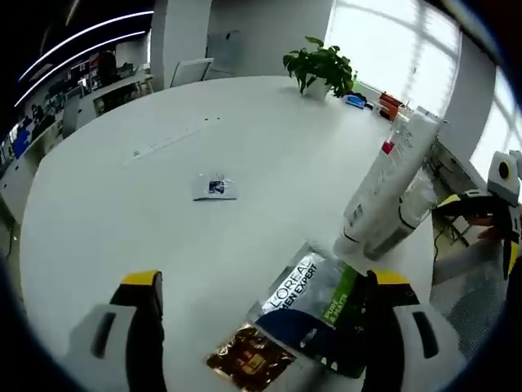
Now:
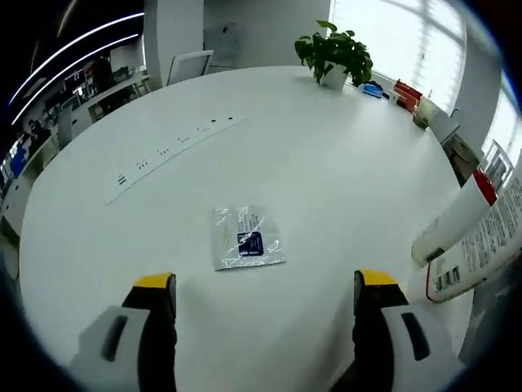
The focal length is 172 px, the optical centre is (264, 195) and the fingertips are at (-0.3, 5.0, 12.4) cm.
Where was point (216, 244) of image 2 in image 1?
[195, 188]
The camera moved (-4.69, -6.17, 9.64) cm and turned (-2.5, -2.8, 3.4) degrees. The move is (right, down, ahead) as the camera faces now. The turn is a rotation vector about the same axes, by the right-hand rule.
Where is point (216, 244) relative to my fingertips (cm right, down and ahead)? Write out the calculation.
Match in image 1: (195, 188)
Lens distortion: small
Without the rotation = (195, 188) rotated by (2.5, 2.8, -3.4) degrees = (204, 184)
Parallax in y = 184 - 244 = -60 px
Pixels from centre = 184 - 195 = -11 px
Depth = (focal length * move down - pixels from centre * move ahead) / parallax = (172 * (-6.17) - (-11) * 9.64) / (-60) = (-1061.24 - (-106.04)) / (-60) = -955.2 / (-60) = 15.9 cm
Right of the camera: about -4.7 cm
Down from the camera: about 4.8 cm
From the fingertips = (right, down, depth) - fingertips = (-4.7, 4.8, 15.9) - (-0.3, 5.0, 12.4) = (-4.4, -0.2, 3.5) cm
If I closed now, would that point be between the fingertips? no
